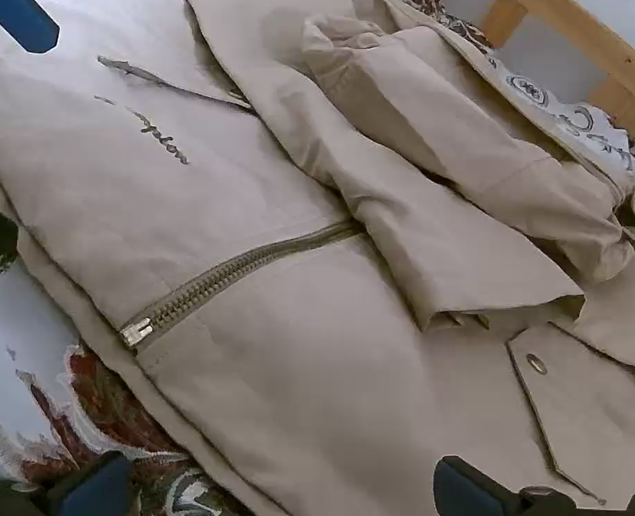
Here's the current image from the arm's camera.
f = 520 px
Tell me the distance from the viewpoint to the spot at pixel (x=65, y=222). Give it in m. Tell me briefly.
I'd estimate 0.177 m.
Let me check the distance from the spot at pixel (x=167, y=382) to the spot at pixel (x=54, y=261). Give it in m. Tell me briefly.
They're about 0.062 m apart.
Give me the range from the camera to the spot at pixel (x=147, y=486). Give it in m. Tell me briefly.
The camera is 0.135 m from the spot at pixel (x=147, y=486).
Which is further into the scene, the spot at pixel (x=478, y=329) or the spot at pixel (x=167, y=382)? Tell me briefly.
I'd go with the spot at pixel (x=478, y=329).
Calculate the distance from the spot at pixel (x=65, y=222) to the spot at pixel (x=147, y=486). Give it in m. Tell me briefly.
My estimate is 0.101 m.
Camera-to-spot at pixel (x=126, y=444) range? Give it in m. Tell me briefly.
Maybe 0.143 m.
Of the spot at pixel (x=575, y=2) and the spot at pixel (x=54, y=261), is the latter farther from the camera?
No.
